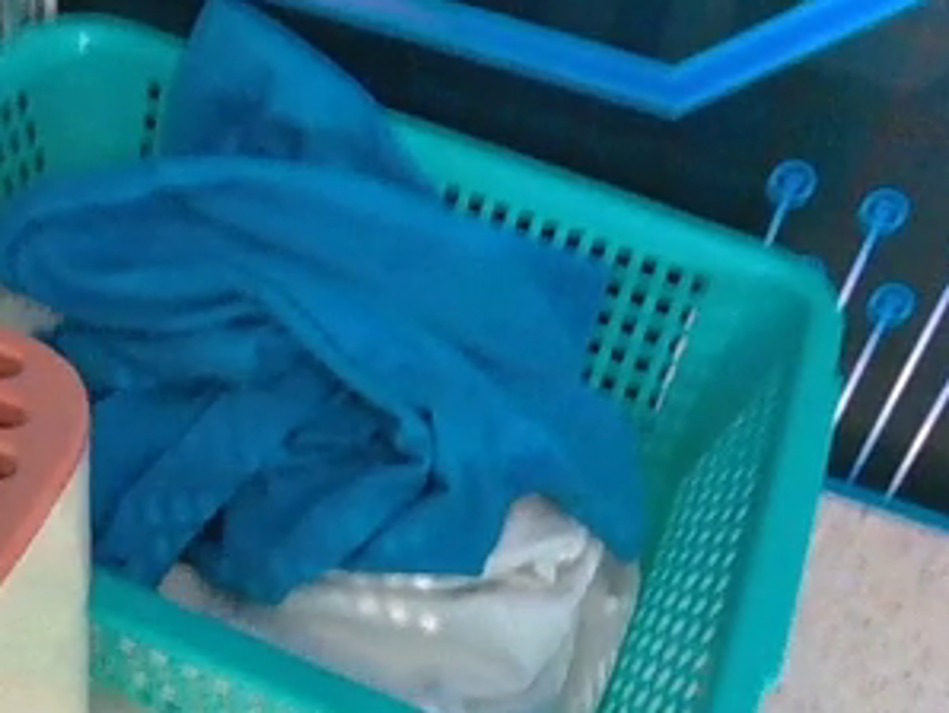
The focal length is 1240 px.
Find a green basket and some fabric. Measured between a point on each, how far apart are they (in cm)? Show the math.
Green basket: at (718, 338), depth ≈ 48.4 cm
Fabric: at (326, 364), depth ≈ 39.5 cm
Offset across the image ≈ 14.3 cm
Depth offset = 48.4 − 39.5 = 8.9 cm
Total distance = √(offset across the image² + depth offset²) = √(14.3² + 8.9²) = 16.8 cm
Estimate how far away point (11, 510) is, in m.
0.22
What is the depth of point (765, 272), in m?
0.47
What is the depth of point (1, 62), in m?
0.49
